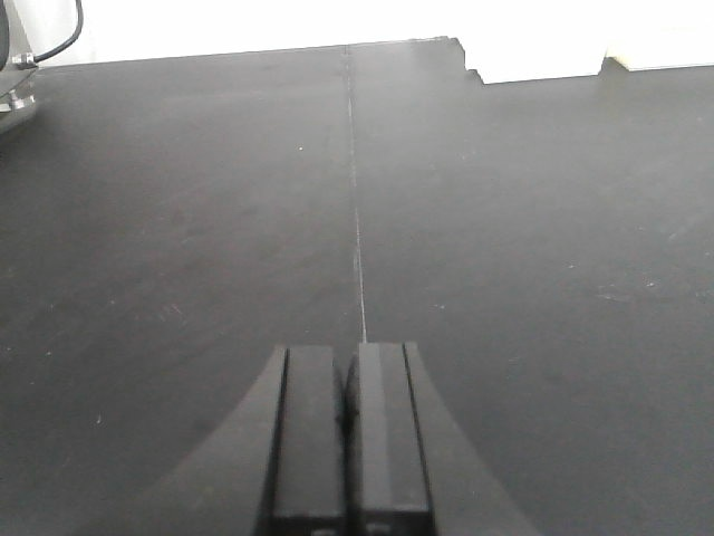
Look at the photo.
The distance between the lens and pixel [77, 354] is 0.315 m.
Measured from the camera, pixel [210, 356] is 0.306 m away.
The front-to-back separation from pixel [686, 452] back to pixel [145, 333] is 0.083 m.
The depth of pixel [63, 407] is 0.285 m.
Pixel [127, 284] is at a depth of 0.365 m.
Taking depth into account, pixel [127, 284] and pixel [210, 356] are 0.097 m apart.
The straight-line distance between pixel [63, 407] and pixel [77, 354] is 0.037 m.
The camera's distance to pixel [105, 170] comes out to 0.506 m.
